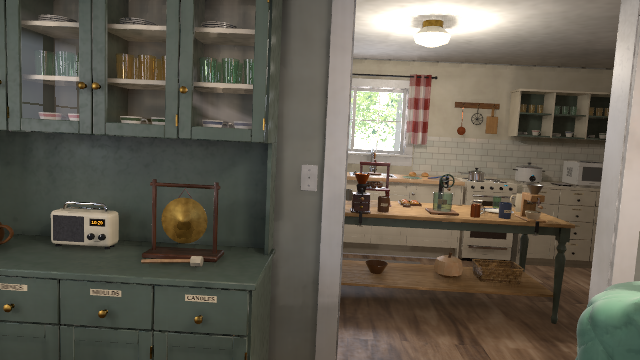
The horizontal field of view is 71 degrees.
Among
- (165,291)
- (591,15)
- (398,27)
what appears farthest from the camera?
(398,27)

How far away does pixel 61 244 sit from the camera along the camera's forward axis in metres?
1.890

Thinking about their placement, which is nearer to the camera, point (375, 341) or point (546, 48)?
point (375, 341)

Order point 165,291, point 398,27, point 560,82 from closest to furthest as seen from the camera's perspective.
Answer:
point 165,291 → point 398,27 → point 560,82

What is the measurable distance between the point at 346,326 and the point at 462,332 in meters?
0.825

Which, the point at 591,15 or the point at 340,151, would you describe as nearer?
the point at 340,151

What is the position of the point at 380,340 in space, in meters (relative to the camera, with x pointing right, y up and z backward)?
(0.404, -1.073, -2.983)

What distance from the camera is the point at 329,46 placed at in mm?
1943

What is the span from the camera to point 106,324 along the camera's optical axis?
1.569 meters

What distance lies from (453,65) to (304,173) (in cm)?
405.9

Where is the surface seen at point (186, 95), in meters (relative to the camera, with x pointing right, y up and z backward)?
(-0.508, 0.321, -1.697)

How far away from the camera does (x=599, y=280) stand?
2050 mm

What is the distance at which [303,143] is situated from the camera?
6.522 feet

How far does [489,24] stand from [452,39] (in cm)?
60.8

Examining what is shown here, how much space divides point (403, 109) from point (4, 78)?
4.494 meters

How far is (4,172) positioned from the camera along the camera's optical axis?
6.603ft

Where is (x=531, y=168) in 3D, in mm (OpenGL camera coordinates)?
(2470, 134, -5213)

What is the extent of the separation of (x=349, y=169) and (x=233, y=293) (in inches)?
163.02

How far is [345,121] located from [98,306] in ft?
3.918

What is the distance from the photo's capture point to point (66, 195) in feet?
6.599

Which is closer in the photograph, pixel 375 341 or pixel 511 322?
pixel 375 341

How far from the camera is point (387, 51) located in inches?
195.17

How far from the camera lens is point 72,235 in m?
1.850
